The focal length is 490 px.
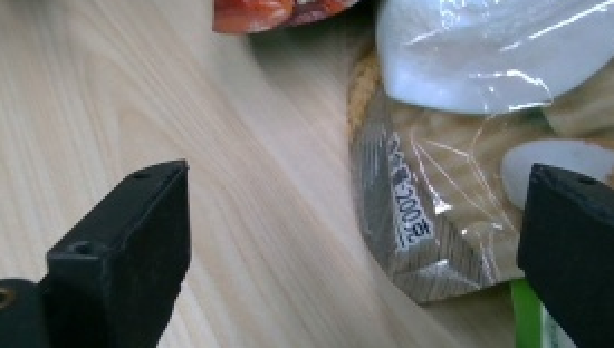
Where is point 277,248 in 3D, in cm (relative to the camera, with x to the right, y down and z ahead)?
(-0.9, 2.4, 15.8)

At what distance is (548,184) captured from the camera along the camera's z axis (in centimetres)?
8.7

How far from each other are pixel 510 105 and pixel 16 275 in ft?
0.552

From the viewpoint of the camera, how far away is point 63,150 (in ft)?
0.629

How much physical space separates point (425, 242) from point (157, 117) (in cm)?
12.0

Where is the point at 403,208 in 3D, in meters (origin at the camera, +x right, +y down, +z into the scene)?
(0.027, 0.010, 0.135)

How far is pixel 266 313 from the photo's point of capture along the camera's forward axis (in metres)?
0.148

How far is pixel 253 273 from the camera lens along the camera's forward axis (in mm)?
155

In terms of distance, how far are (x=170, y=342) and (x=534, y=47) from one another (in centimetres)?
13.6

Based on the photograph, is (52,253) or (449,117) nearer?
(52,253)

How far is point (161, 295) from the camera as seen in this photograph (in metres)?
0.084

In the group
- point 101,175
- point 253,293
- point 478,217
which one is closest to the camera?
point 478,217

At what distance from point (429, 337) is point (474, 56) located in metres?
0.081

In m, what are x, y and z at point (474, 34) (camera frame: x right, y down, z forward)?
(0.050, -0.042, 0.143)

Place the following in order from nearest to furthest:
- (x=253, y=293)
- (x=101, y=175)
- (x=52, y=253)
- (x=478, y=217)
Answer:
1. (x=52, y=253)
2. (x=478, y=217)
3. (x=253, y=293)
4. (x=101, y=175)

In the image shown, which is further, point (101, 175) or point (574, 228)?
point (101, 175)

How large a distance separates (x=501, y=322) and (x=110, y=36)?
0.201m

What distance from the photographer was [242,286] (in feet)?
0.503

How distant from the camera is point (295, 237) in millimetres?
159

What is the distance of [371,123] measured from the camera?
0.519ft

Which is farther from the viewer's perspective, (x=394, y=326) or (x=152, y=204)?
(x=394, y=326)

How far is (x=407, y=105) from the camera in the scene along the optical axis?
5.57 inches

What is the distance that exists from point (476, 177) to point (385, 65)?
0.050 m
